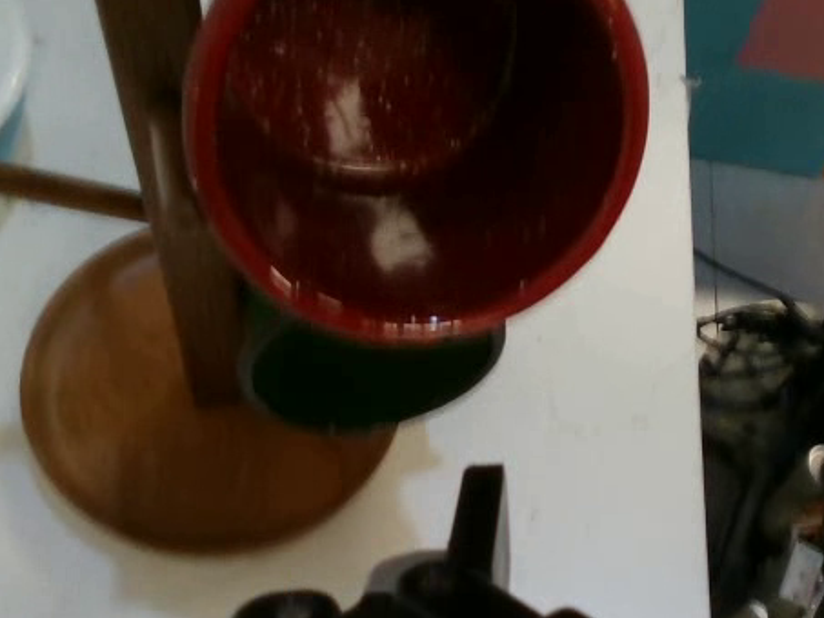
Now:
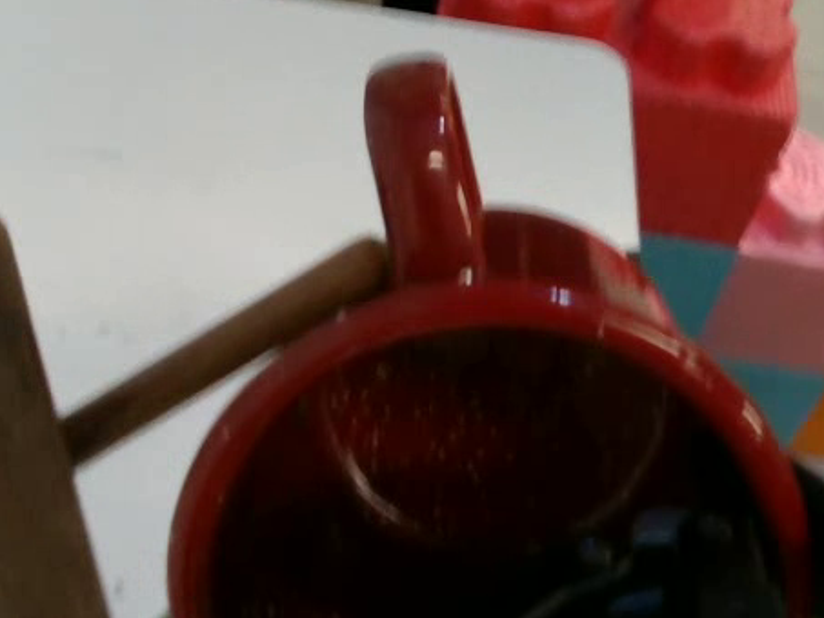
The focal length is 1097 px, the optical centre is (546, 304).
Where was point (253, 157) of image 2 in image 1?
out of view
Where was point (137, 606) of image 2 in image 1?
hidden
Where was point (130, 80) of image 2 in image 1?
out of view
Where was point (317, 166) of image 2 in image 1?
out of view
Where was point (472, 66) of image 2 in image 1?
out of view
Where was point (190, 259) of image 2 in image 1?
out of view
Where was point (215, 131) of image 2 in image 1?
out of view
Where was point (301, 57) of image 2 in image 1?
out of view
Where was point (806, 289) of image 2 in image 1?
out of view
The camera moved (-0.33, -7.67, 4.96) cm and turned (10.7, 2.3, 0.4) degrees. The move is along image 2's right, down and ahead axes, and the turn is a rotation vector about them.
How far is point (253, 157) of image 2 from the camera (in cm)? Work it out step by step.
Match in image 1: out of view, so can't triangulate
Depth by eye ≈ 60.3 cm
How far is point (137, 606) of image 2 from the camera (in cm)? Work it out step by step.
Match in image 1: hidden, so can't triangulate
Depth by eye ≈ 43.5 cm
